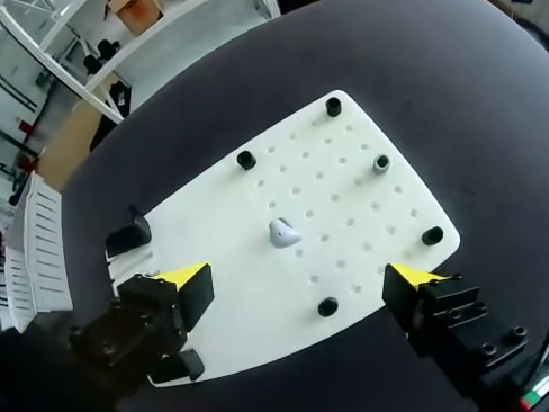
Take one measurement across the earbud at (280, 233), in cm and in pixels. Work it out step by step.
Physical span ≈ 1.8 cm
Edge pixels: (269, 222), (291, 244)
Apparent span = sqrt((291 - 269)^2 + (244 - 222)^2) = 31 px
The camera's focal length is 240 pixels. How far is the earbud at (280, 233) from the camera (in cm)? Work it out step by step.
Distance = focal length * physical span / apparent span = 240 * 1.8 / 31 = 13.9 cm
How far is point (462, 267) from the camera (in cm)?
13.4
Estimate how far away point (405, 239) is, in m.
0.146
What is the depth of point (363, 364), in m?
0.125
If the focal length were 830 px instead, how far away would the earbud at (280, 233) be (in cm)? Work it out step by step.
Distance = focal length * physical span / apparent span = 830 * 1.8 / 31 = 48.2 cm
